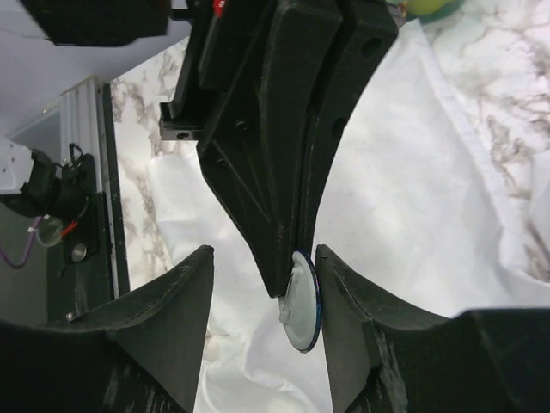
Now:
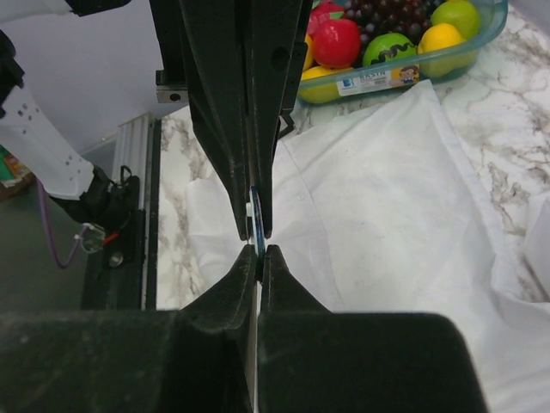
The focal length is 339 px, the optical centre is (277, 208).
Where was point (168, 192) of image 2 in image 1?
[128, 170]
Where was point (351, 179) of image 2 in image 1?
hidden
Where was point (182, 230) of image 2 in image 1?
[149, 213]
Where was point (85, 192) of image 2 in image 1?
[26, 183]
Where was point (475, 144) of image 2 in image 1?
[472, 95]
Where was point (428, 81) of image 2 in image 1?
[416, 21]
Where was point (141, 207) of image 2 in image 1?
[100, 190]
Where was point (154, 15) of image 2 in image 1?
moved
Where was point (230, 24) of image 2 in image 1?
moved
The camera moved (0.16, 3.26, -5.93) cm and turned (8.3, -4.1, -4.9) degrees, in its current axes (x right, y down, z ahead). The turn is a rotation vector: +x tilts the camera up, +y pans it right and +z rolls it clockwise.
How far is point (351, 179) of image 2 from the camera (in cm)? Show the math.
In image 1: hidden, so can't triangulate
Estimated depth ~ 51.5 cm
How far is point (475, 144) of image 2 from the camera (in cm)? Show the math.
In image 1: (472, 95)
Lens distortion: small
Corrected for the turn = (472, 95) rotated by (-8.3, 4.1, 4.9) degrees = (505, 162)
Parallax in x = 505 - 475 = 30 px
Pixels from centre = 505 - 277 = 228 px
Depth = (focal length * move right - pixels from centre * move ahead) / parallax = (339 * 0.16 - 228 * (-5.93)) / 30 = (54.24 - (-1352.04)) / 30 = 1406.28 / 30 = 46.9 cm
